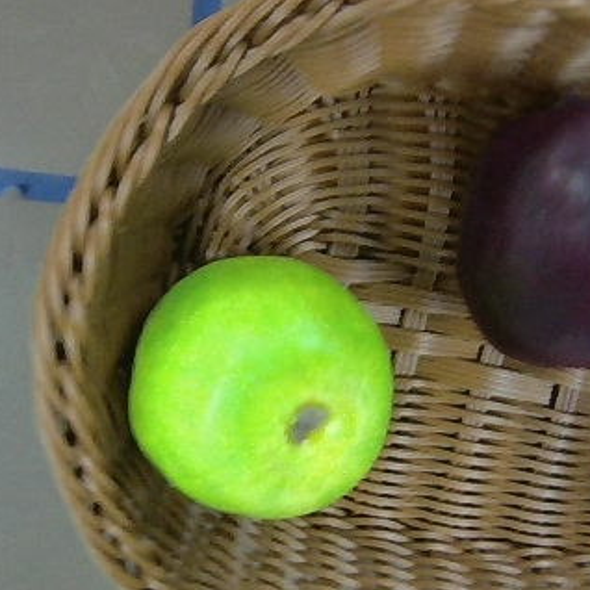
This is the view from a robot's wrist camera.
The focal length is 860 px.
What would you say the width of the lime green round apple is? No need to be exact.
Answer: 0.08 m
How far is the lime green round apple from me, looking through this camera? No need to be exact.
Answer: 0.25 m
